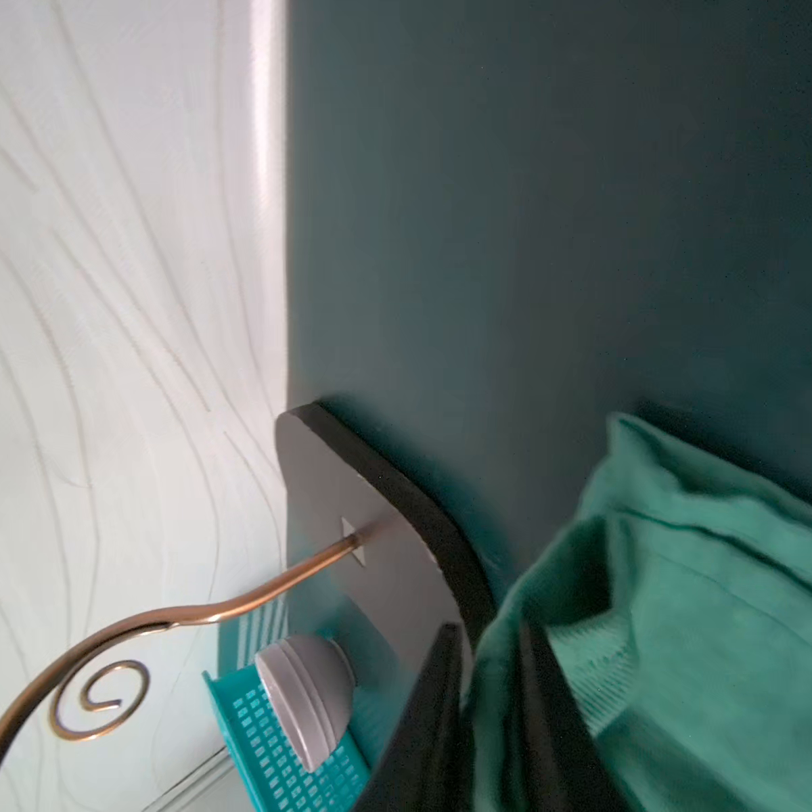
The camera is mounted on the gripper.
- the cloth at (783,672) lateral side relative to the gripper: Right
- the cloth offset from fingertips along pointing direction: 15 mm
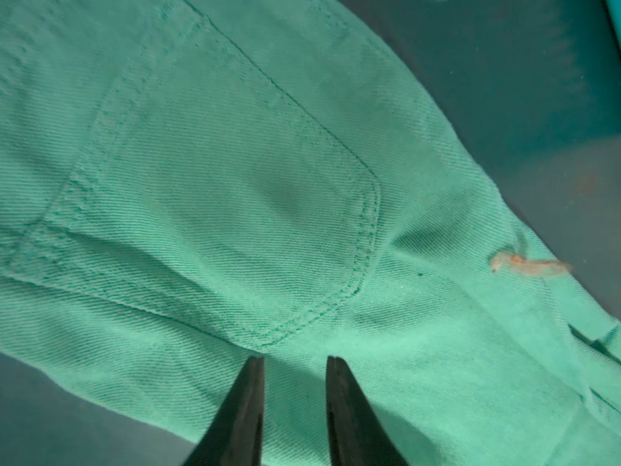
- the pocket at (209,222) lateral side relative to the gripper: Left
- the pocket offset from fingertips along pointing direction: 51 mm
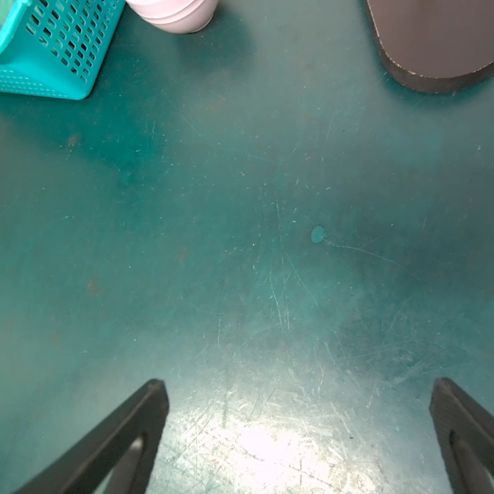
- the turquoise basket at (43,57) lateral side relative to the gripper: Left
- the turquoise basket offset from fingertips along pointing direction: 286 mm
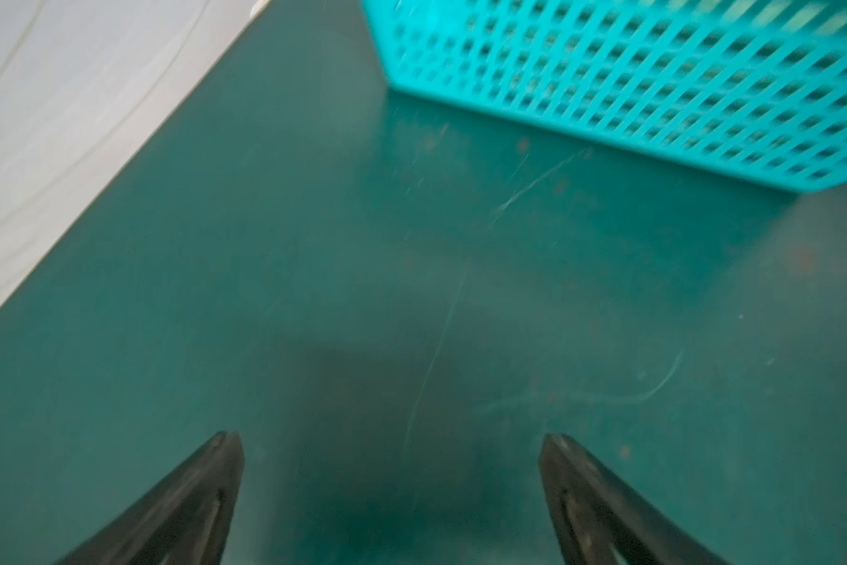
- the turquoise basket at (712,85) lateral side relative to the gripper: Right
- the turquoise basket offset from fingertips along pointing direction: 102 mm
